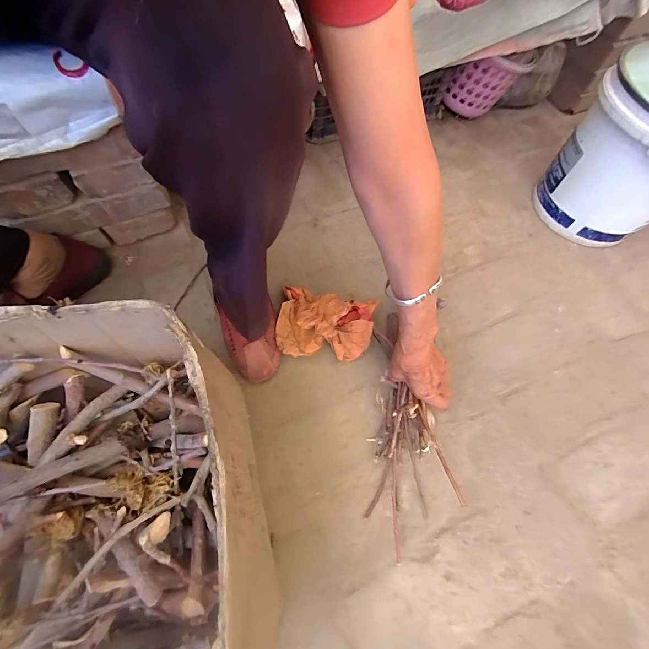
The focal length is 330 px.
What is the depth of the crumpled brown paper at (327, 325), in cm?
54.3
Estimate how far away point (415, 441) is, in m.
0.451
